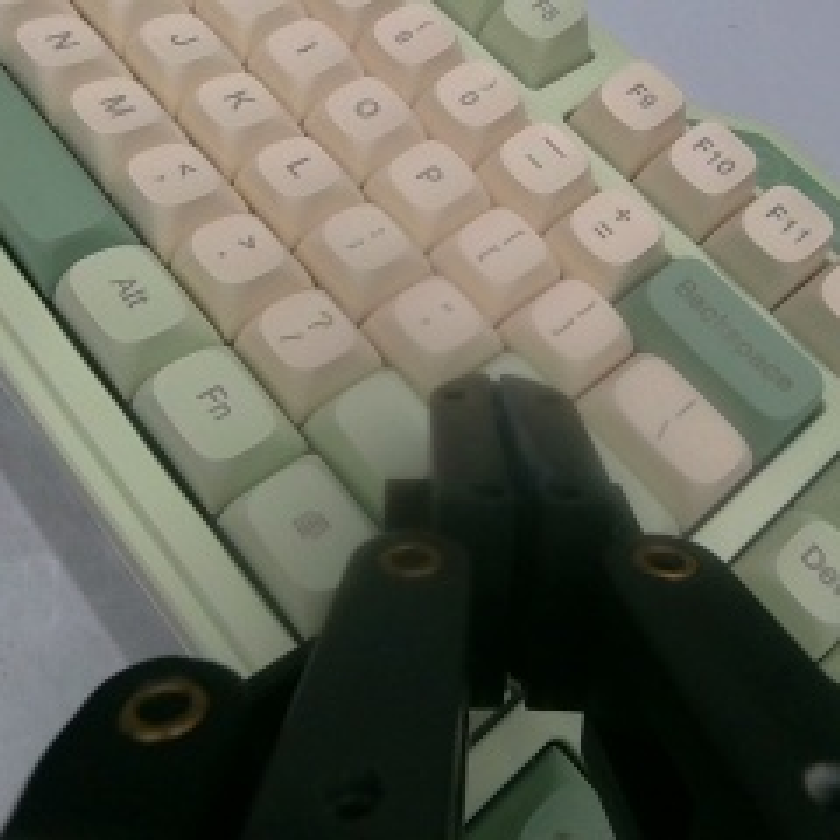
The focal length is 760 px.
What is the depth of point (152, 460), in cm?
11.3
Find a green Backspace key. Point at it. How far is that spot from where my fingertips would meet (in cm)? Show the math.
Where the fingertips would meet: pixel (492, 464), depth ≈ 11.2 cm
Green Backspace key: pixel (726, 358), depth ≈ 12.7 cm
Ahead = object depth - fingertip depth = 12.7 - 11.2 = 1.5 cm
Right of the fingertips ≈ 4.0 cm
Down from the fingertips ≈ -1.7 cm
Distance = √(ahead² + right² + down²) = √(1.5² + 4.0² + (-1.7)²) = 4.6 cm
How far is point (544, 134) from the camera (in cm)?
14.2
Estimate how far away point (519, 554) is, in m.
0.082
